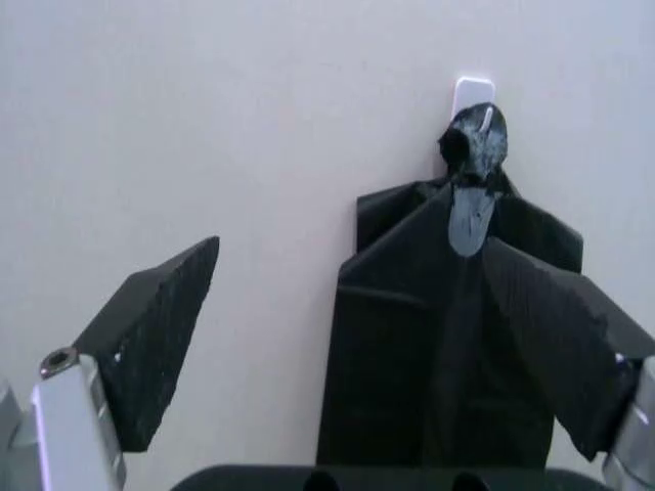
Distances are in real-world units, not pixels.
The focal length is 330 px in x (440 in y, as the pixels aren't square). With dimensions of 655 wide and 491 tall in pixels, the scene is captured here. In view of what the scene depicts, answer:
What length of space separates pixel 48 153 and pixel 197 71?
169 millimetres

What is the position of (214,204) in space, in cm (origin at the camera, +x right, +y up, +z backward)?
(-12.9, 3.9, -38.3)

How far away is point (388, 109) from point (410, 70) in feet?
0.138

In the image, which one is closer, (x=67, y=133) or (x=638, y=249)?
(x=67, y=133)

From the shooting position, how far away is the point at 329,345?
44.4 centimetres

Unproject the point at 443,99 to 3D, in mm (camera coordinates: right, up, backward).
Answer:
(141, 134, -397)

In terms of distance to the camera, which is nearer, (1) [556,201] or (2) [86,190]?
(2) [86,190]

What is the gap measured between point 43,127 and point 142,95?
103 mm

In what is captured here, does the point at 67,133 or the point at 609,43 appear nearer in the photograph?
the point at 67,133

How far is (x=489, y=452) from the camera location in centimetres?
45.6

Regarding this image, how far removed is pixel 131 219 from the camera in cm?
37.3

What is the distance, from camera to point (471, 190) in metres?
0.374

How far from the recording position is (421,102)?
1.292 feet

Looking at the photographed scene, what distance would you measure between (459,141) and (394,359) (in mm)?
211

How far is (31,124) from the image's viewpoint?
339 millimetres

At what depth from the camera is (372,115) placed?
38.9 cm

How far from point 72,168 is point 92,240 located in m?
0.062

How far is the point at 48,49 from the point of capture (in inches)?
12.90

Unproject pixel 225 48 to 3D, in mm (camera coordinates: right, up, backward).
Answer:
(-107, 160, -352)

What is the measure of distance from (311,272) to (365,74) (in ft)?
0.615

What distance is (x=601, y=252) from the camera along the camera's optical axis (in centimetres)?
47.1
